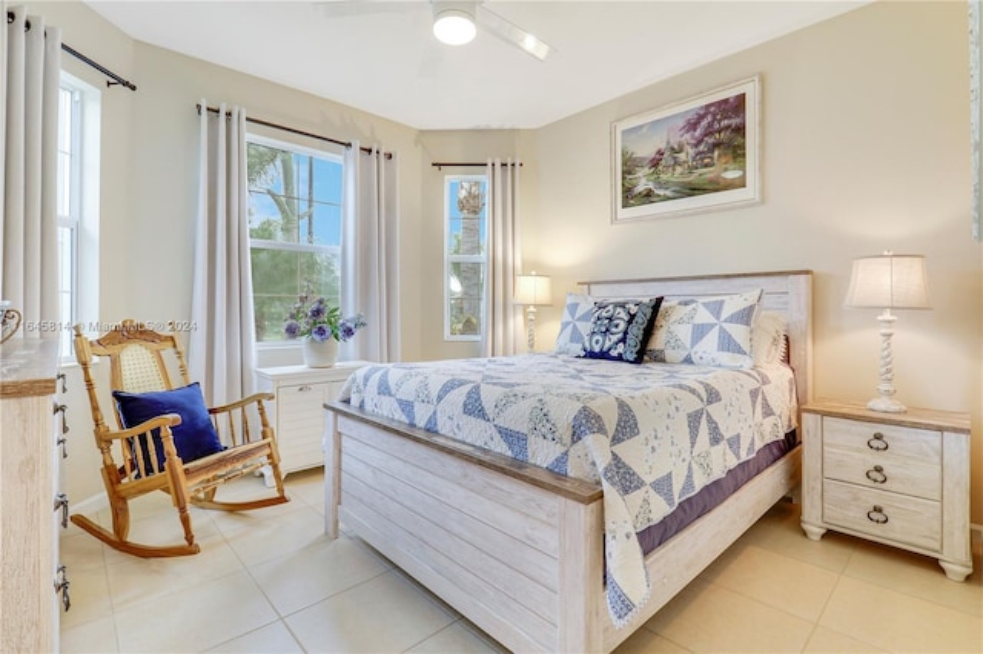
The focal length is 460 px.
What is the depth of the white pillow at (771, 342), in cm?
248.8
